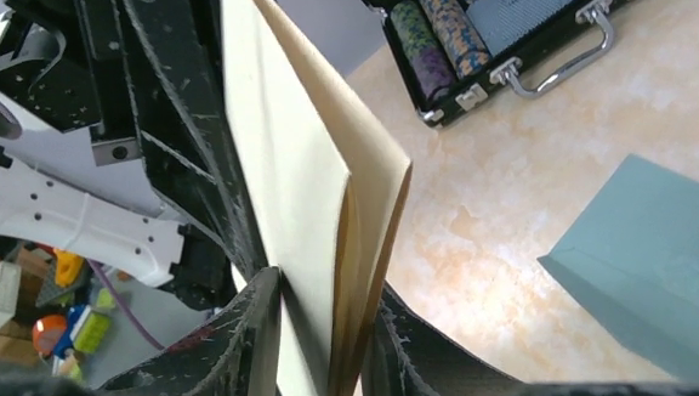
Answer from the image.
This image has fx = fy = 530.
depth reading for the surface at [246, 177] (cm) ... 16.2
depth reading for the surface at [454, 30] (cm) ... 59.7
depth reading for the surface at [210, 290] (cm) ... 59.3
